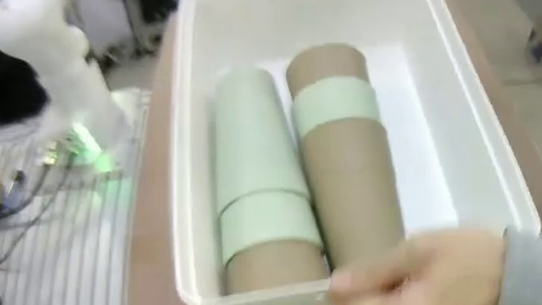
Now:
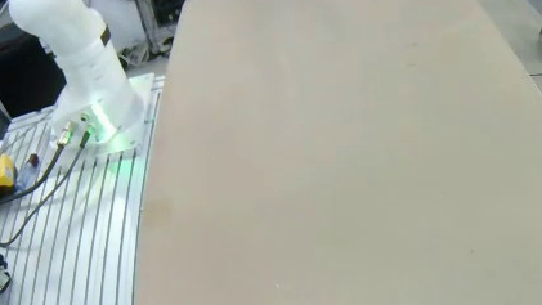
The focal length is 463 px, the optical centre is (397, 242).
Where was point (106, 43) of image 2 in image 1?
[89, 62]
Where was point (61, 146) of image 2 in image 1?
[47, 166]
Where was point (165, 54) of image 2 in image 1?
[152, 55]
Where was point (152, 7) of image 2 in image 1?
[139, 4]
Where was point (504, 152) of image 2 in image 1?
hidden
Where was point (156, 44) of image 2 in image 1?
[143, 42]
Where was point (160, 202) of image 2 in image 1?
[147, 239]
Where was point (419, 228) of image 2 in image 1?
hidden
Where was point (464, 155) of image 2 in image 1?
hidden
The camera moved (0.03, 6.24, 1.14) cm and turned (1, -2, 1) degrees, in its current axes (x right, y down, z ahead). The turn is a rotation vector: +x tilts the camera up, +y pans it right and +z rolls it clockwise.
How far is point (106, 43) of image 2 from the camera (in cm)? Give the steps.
In image 1: (89, 62)
Lens distortion: too large to triangulate
Depth ≈ 66.4 cm
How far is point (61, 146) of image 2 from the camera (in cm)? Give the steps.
In image 1: (47, 166)
Lens distortion: too large to triangulate
Depth ≈ 70.5 cm
